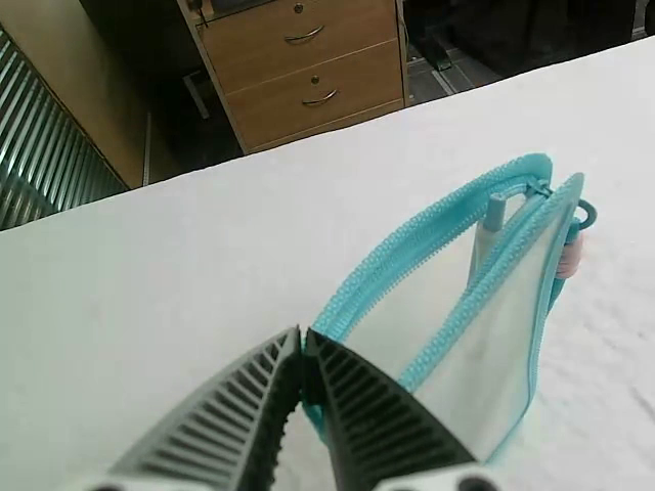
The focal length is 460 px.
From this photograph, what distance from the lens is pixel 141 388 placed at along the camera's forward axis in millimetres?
450

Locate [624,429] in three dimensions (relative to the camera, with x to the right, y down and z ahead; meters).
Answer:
(0.211, 0.130, 0.328)

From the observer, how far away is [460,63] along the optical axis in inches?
96.74

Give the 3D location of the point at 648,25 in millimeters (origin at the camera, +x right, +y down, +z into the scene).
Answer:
(1216, -841, 1736)

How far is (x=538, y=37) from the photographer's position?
7.007 feet

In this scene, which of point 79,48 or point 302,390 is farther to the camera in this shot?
point 79,48

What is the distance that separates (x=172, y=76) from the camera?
2.467 m

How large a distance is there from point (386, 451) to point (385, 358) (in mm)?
329

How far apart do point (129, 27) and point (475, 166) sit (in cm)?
219.8

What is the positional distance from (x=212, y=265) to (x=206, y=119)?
2.259 meters

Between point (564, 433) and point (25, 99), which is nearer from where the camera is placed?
point (564, 433)

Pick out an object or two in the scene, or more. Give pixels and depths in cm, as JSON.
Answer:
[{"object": "grey-blue pen", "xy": [494, 220], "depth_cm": 17.9}]

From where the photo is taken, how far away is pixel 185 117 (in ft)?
8.629

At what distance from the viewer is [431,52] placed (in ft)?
8.512

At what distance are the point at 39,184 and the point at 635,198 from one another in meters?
1.195

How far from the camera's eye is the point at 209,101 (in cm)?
265.5

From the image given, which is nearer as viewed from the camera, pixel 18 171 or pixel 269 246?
pixel 269 246

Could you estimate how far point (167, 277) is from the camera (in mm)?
539
